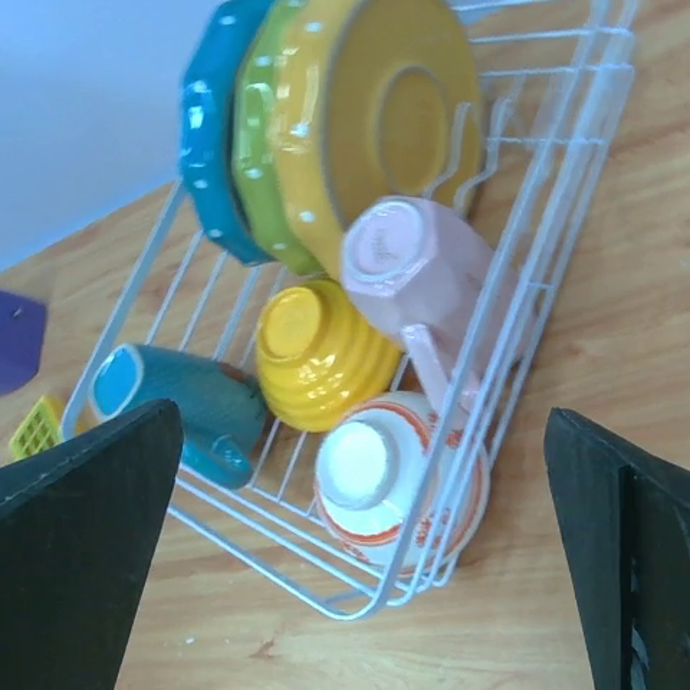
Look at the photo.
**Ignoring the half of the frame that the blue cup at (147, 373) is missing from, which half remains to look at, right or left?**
Left.

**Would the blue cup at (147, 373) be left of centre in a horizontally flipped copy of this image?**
No.

